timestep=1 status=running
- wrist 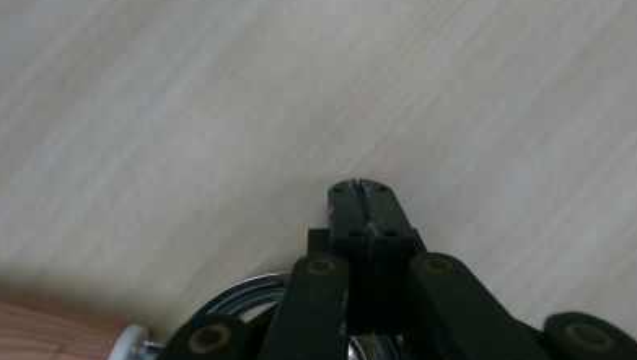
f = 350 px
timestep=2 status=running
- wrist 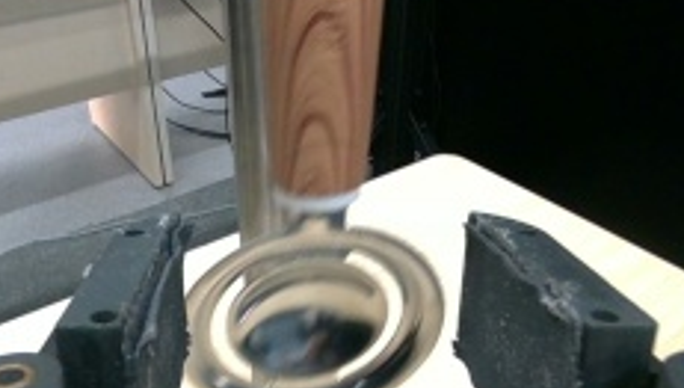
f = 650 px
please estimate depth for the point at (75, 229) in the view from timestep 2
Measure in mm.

1681 mm

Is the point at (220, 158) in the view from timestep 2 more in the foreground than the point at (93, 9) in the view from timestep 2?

No

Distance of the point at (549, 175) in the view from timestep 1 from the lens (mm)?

169 mm

